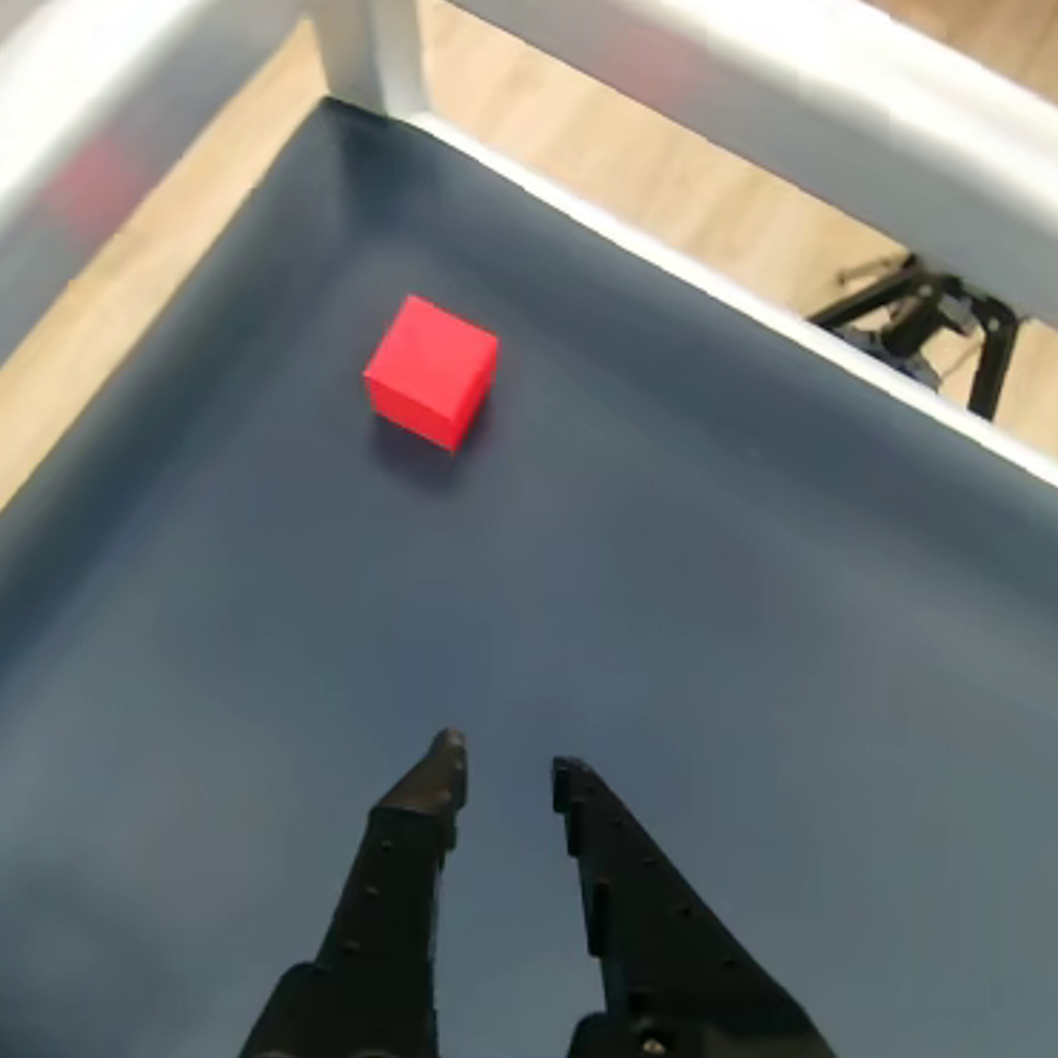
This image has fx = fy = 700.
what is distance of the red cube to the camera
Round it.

9 inches

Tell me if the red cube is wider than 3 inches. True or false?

false

